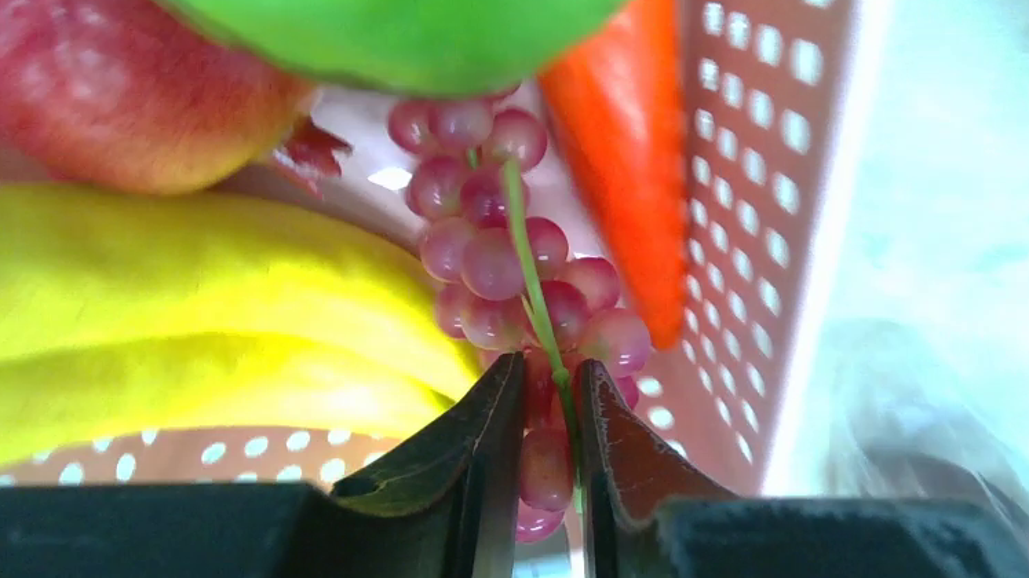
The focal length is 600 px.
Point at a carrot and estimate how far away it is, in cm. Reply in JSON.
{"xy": [610, 86], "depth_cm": 14.7}
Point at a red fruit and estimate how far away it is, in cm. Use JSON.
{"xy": [143, 110], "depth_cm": 10.1}
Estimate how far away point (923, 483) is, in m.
0.328
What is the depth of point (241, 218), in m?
0.149
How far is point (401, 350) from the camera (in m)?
0.185
